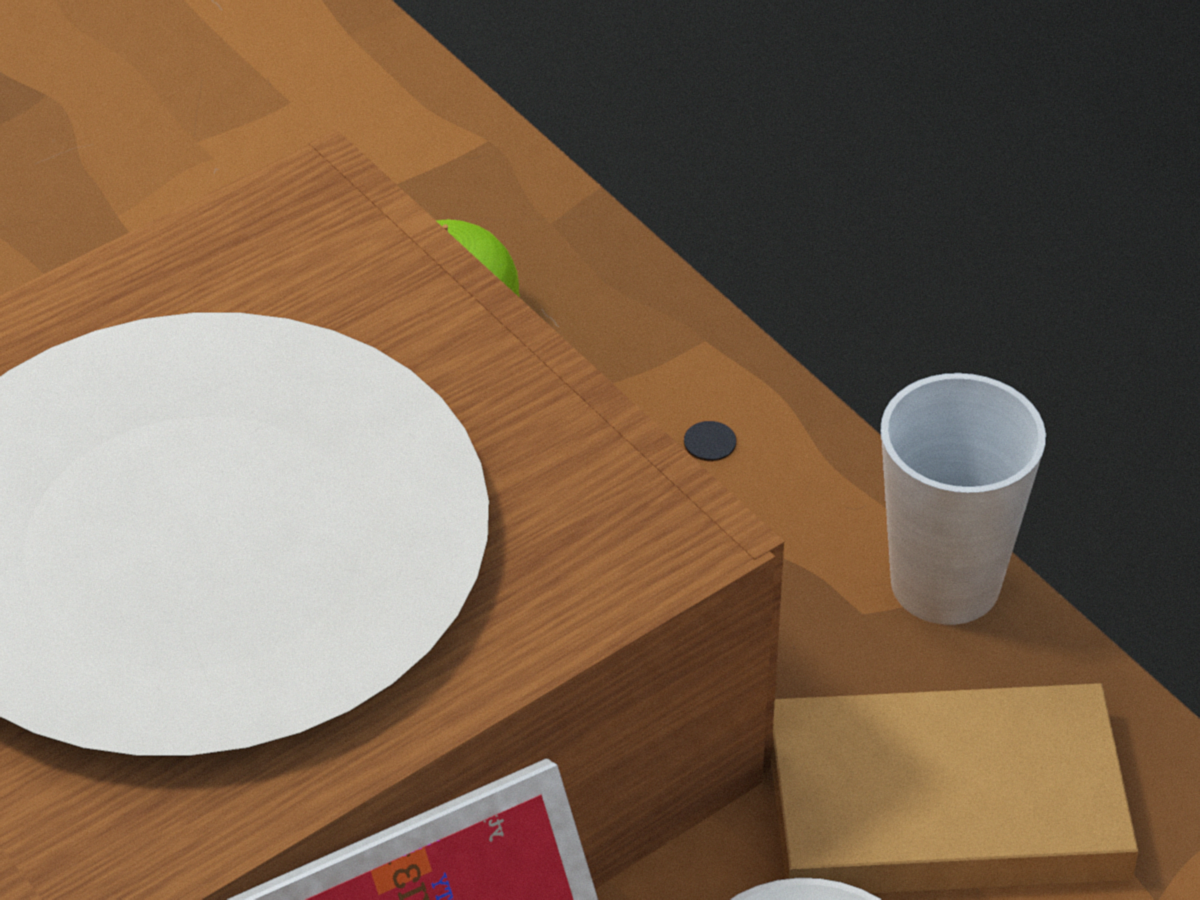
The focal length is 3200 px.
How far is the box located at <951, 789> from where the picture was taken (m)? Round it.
About 1.4 m.

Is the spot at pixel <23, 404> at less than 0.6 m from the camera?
No.

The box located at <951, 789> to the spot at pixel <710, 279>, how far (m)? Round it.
About 0.8 m.

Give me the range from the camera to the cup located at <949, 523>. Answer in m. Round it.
About 1.4 m.

